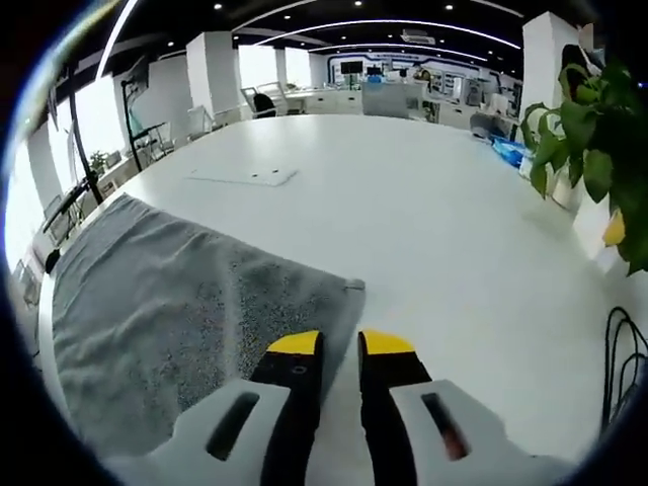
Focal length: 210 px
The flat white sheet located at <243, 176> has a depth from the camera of 32.3 centimetres.
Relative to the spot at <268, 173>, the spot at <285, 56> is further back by 413.1 centimetres.
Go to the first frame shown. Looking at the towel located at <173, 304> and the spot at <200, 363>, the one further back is the towel located at <173, 304>.
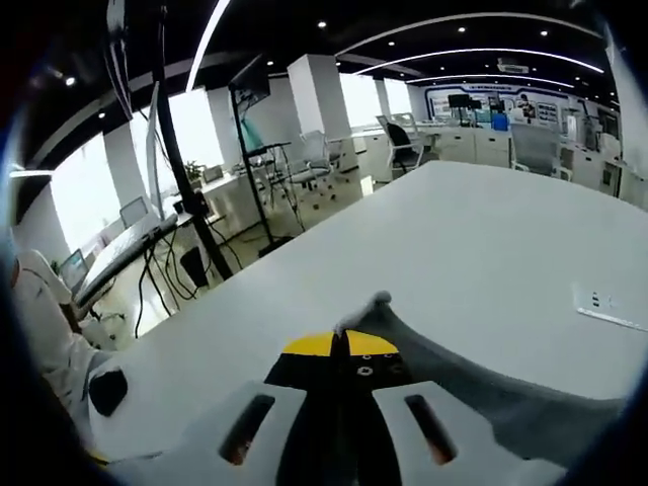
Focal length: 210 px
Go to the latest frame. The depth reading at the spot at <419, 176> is 59.2 centimetres.
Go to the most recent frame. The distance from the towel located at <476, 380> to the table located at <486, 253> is 19.0 centimetres.
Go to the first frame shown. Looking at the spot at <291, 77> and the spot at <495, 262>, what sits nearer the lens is the spot at <495, 262>.
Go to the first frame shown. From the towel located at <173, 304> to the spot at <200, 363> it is 6.5 centimetres.
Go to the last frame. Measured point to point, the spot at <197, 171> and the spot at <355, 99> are 426.3 centimetres apart.
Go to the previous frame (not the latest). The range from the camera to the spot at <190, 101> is 327.3 centimetres.
